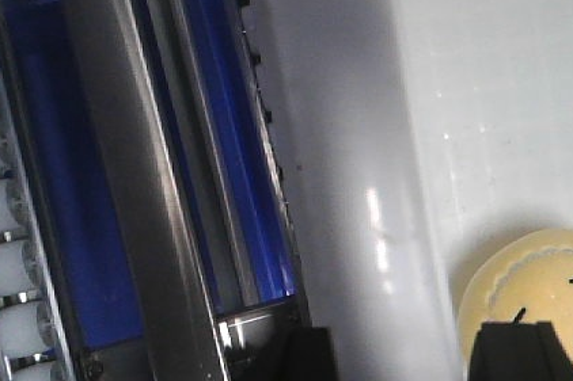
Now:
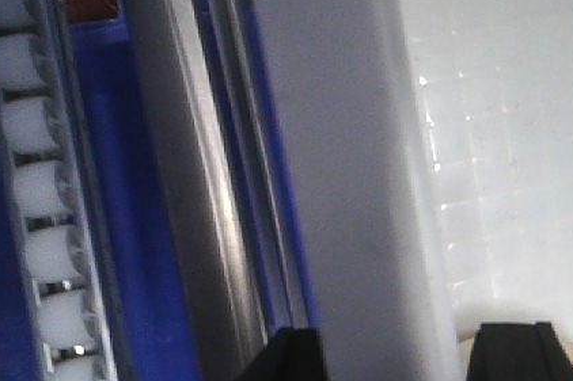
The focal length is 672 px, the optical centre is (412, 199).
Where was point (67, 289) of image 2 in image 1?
[8, 240]
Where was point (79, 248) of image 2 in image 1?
[18, 201]
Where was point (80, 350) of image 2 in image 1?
[24, 297]
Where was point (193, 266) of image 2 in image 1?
[131, 215]
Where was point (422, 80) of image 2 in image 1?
hidden
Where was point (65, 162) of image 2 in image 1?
[2, 118]
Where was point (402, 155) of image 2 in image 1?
moved
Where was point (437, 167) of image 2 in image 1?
hidden
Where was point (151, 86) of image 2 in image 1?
[84, 43]
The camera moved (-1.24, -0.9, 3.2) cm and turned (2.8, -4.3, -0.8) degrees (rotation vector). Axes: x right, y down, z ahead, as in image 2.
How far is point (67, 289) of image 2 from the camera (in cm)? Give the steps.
Same point in image 1: (8, 240)
Lens distortion: too large to triangulate
Estimated depth ≈ 35.8 cm
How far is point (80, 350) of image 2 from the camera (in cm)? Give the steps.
Same point in image 1: (24, 297)
Lens distortion: too large to triangulate
Estimated depth ≈ 35.7 cm
